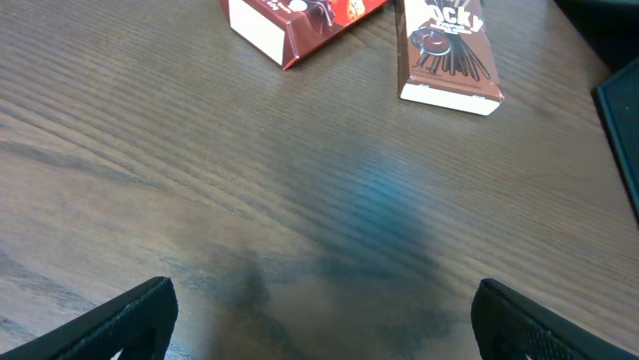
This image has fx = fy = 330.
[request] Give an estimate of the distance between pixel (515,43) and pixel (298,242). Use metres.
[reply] 0.306 metres
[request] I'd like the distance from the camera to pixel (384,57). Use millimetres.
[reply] 276 millimetres
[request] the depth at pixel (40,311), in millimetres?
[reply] 148 millimetres
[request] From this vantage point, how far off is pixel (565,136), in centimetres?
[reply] 27.5 centimetres
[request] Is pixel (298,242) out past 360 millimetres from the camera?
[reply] Nope
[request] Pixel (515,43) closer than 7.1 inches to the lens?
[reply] Nope
